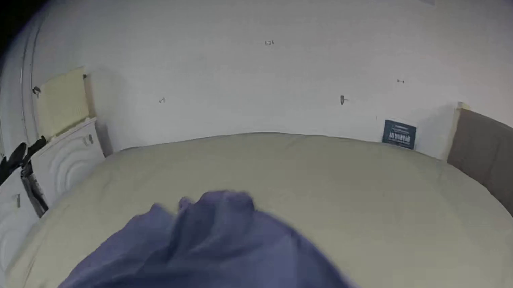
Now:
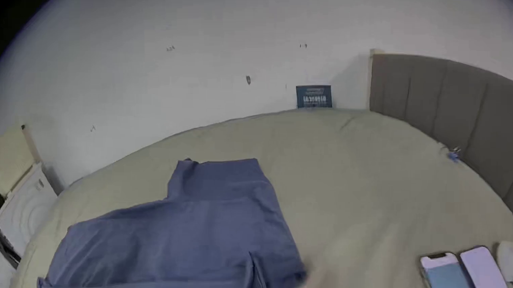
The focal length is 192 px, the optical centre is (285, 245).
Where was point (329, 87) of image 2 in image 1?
[414, 129]
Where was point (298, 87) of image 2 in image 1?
[387, 121]
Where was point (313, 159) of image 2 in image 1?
[430, 233]
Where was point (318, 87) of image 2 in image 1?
[405, 126]
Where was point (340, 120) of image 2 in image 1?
[434, 178]
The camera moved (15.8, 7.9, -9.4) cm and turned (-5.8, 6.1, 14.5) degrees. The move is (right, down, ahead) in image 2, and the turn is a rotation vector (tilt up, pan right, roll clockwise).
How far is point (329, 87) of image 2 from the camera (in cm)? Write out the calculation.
Match in image 1: (414, 129)
Lens distortion: too large to triangulate
Depth by eye: about 76.1 cm
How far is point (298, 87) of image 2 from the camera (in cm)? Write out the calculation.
Match in image 1: (387, 121)
Lens distortion: too large to triangulate
Depth by eye: about 75.9 cm
